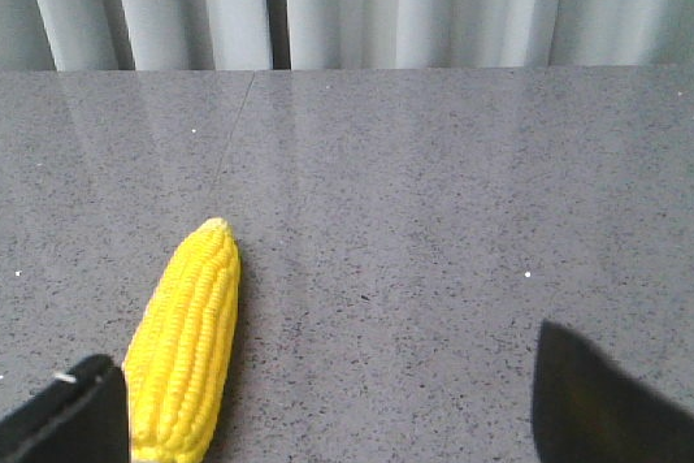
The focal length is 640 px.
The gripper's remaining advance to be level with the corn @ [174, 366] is 6.3in.
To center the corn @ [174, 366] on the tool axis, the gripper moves 2.9in left and 3.9in down.
